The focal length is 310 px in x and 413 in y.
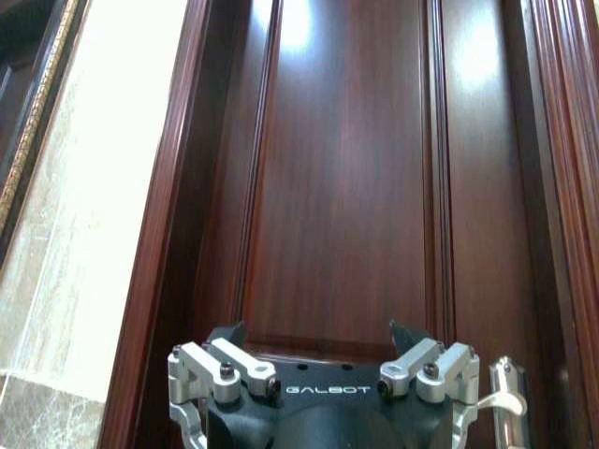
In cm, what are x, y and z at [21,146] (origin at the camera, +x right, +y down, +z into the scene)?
(-72.5, -15.9, 78.1)

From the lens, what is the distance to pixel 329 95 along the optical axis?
730 mm

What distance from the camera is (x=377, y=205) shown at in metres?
0.613

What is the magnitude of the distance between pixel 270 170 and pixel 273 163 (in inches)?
0.66

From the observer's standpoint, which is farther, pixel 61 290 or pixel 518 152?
pixel 61 290

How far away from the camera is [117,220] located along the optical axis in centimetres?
76.9

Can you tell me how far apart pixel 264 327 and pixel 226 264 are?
6.17 inches

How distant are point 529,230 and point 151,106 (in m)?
0.901

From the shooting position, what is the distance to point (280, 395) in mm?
129

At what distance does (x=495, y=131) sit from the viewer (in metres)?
0.557

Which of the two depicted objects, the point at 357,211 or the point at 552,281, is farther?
the point at 357,211

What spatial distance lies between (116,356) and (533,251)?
76.7cm

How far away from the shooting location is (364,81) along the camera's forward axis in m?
0.702

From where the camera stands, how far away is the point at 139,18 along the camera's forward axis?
964 mm

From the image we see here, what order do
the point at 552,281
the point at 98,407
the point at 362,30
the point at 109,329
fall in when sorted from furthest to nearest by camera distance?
the point at 362,30
the point at 109,329
the point at 98,407
the point at 552,281

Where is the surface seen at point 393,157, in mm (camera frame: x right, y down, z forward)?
(187, -110, 626)

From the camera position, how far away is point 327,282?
0.613m

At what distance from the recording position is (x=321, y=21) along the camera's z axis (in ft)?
2.652

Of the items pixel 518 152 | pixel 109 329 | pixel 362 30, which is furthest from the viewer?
pixel 362 30

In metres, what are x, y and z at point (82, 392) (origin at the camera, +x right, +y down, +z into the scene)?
(-0.466, 0.261, 0.641)

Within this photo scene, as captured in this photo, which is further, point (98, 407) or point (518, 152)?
point (98, 407)

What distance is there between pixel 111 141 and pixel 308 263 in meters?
0.653

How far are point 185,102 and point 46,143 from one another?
44.6cm
